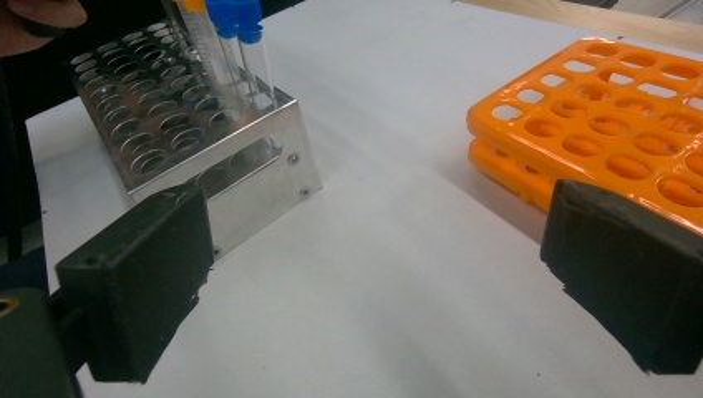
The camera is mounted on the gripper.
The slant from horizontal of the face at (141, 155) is 3°.
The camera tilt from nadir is 44°.
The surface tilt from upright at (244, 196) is 1°.
